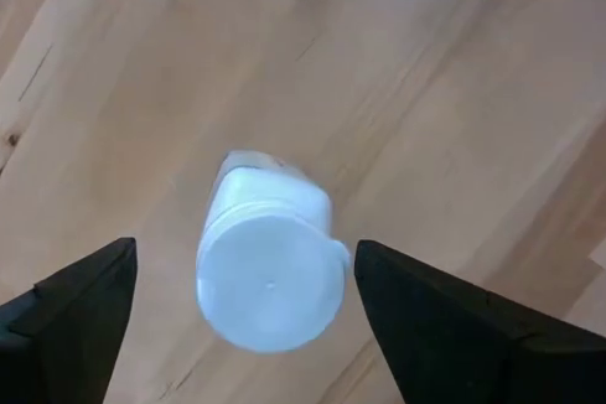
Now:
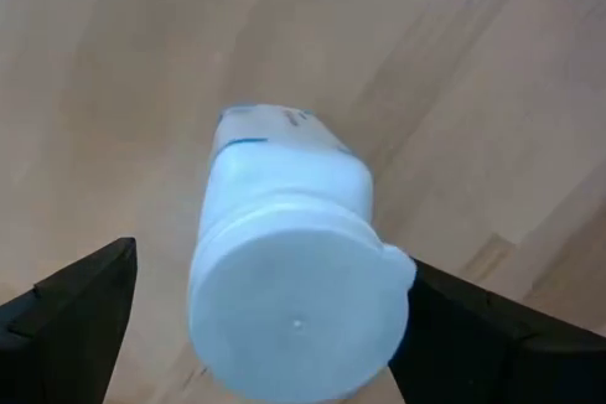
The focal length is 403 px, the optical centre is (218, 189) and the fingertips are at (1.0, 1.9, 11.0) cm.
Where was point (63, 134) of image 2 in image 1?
[87, 162]
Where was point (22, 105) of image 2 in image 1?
[57, 138]
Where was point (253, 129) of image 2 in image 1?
[252, 161]
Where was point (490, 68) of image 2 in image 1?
[421, 134]
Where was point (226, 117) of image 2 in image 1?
[231, 154]
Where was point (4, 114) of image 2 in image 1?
[44, 142]
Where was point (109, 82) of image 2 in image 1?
[129, 125]
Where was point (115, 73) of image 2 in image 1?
[134, 119]
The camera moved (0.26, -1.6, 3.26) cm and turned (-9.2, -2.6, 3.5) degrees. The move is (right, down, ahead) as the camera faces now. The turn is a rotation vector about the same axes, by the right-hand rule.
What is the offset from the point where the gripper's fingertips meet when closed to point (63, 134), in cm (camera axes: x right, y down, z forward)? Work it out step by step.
Match in image 1: (87, 162)
Lens distortion: small
Without the rotation = (87, 162) rotated by (9.2, 2.6, -3.5) degrees = (101, 104)
Shift in x = 101 − 63 = 38 px
Pixels from centre = 101 − 218 = -117 px
Depth = (focal length × move right − pixels from centre × move ahead) / shift = (403 × 0.26 − (-117) × 3.26) / 38 = (104.78 − (-381.42)) / 38 = 486.2 / 38 = 12.8 cm
Right of the camera = (x − centre x) × depth / focal length = (63 − 218) × 12.8 / 403 = -4.9 cm
Down from the camera = (y − centre y) × depth / focal length = (134 − 189) × 12.8 / 403 = -1.7 cm
From the fingertips = (right, down, depth) − fingertips = (-4.9, -1.7, 12.8) − (1.0, 1.9, 11.0) = (-5.9, -3.6, 1.8) cm
Between the fingers? no
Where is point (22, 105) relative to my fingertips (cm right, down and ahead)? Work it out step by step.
Match in image 1: (57, 138)
Lens distortion: small
Without the rotation = (57, 138) rotated by (9.2, 2.6, -3.5) degrees = (68, 82)
Shift in x = 68 − 22 = 46 px
Pixels from centre = 68 − 218 = -150 px
Depth = (focal length × move right − pixels from centre × move ahead) / shift = (403 × 0.26 − (-150) × 3.26) / 46 = (104.78 − (-489)) / 46 = 593.78 / 46 = 12.9 cm
Right of the camera = (x − centre x) × depth / focal length = (22 − 218) × 12.9 / 403 = -6.3 cm
Down from the camera = (y − centre y) × depth / focal length = (105 − 189) × 12.9 / 403 = -2.7 cm
From the fingertips = (right, down, depth) − fingertips = (-6.3, -2.7, 12.9) − (1.0, 1.9, 11.0) = (-7.3, -4.6, 1.9) cm
Between the fingers? no
